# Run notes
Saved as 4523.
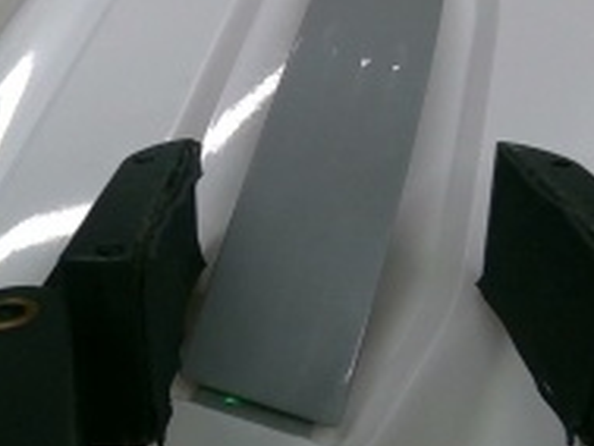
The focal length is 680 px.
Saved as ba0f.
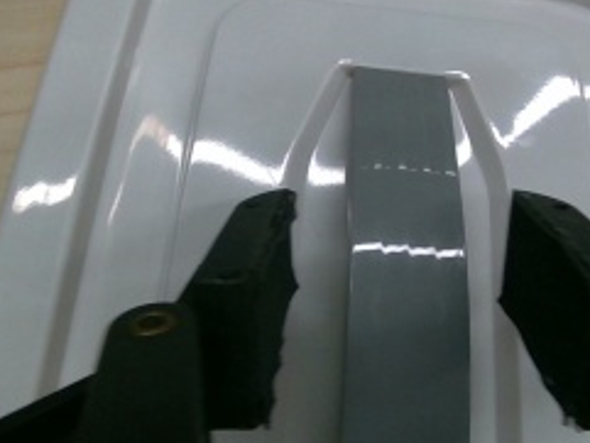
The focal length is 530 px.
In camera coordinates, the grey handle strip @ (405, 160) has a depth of 5 in.
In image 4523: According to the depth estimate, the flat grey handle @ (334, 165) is 5 in from the camera.
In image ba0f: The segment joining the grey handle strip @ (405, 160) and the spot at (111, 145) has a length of 3 in.
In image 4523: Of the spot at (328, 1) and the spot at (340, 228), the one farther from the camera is the spot at (328, 1).
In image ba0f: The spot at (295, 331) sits 4 in from the camera.
